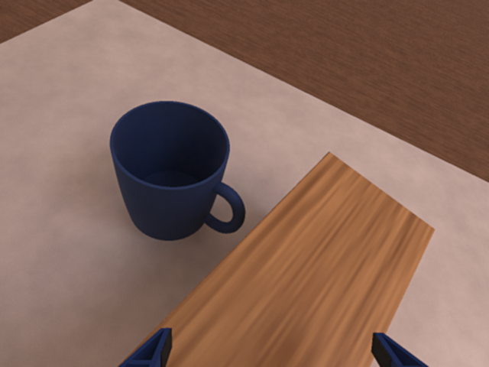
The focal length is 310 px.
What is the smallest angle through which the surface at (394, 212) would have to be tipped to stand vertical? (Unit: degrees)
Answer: approx. 90°
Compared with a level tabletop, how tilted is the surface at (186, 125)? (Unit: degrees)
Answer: approx. 89°
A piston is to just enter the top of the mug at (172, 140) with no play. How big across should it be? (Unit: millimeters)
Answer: approx. 80 mm
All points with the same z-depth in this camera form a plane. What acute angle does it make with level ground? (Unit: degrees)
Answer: approx. 37°
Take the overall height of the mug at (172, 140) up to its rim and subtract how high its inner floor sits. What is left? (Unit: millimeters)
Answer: approx. 86 mm
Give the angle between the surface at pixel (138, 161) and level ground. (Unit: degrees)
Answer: approx. 86°
